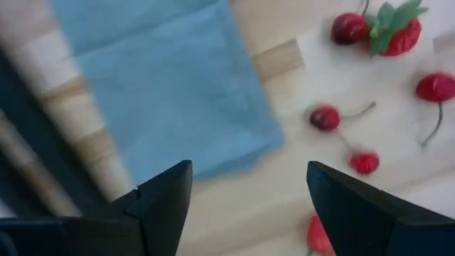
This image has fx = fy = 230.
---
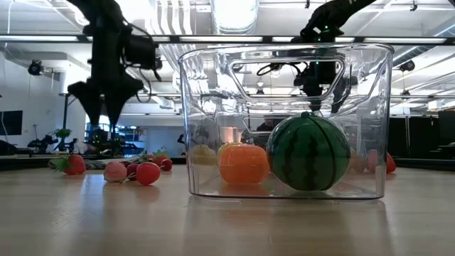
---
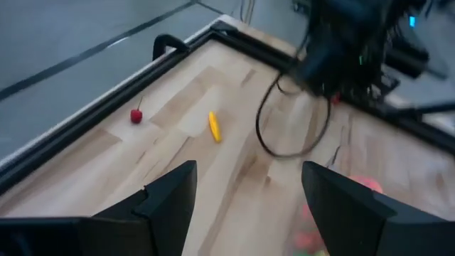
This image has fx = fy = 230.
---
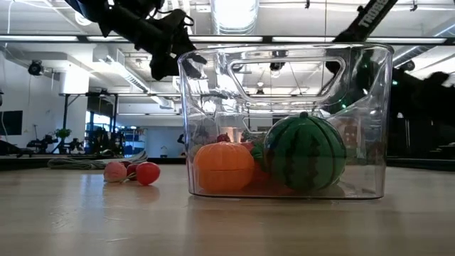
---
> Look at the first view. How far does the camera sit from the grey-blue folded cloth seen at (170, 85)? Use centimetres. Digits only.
17.5
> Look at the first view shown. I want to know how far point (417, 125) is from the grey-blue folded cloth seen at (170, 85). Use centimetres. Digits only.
21.0
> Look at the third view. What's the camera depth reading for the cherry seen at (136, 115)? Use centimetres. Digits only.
37.1
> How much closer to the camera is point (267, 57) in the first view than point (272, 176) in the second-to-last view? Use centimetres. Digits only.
20.2
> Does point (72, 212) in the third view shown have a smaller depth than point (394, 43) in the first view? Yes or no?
no
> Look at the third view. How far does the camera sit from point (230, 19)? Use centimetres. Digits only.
70.5
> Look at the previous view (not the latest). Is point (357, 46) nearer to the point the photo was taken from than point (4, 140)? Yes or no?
yes
